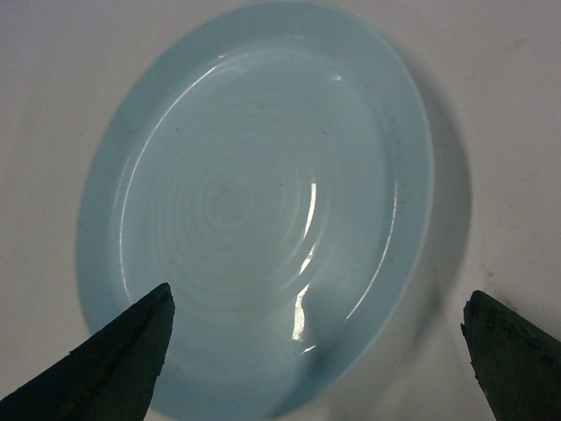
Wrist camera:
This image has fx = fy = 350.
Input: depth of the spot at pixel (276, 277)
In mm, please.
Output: 148 millimetres
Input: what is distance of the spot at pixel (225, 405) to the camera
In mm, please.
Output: 139 millimetres
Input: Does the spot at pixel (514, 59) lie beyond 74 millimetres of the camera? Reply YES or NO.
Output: YES
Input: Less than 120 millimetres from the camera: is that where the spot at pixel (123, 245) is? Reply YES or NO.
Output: NO
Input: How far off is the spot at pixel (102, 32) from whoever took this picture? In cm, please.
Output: 26.6 centimetres
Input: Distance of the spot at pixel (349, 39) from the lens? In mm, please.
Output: 150 millimetres
